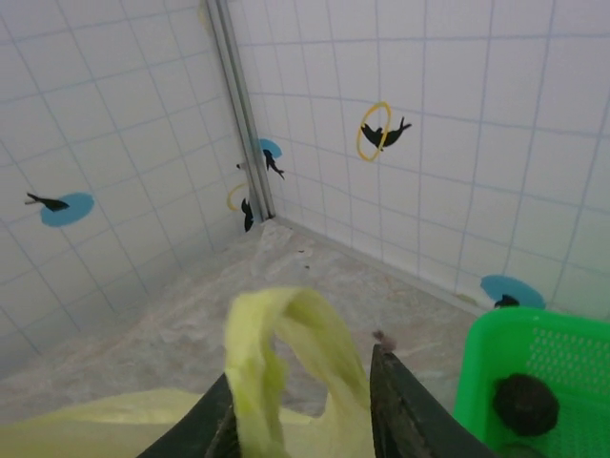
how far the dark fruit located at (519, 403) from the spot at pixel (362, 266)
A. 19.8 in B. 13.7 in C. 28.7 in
B
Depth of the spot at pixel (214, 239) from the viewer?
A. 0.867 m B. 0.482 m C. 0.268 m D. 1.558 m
A
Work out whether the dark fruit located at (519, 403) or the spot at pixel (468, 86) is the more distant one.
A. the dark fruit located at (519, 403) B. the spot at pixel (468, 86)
B
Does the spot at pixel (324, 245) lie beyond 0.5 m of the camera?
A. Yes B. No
A
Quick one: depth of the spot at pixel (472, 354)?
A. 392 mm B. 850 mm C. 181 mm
A
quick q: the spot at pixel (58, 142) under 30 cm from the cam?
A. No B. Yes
A
